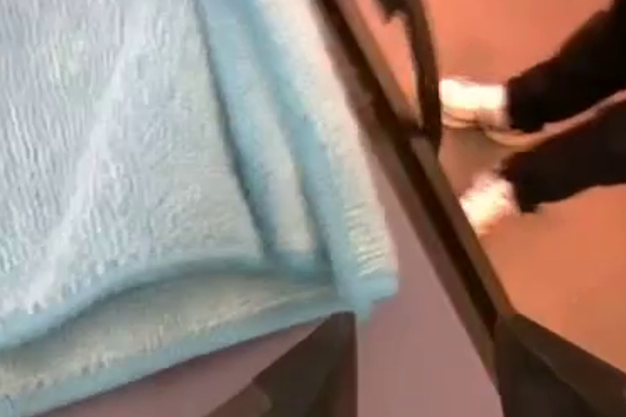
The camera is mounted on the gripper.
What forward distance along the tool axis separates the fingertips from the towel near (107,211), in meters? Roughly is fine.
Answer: 0.03 m
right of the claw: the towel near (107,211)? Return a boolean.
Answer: false
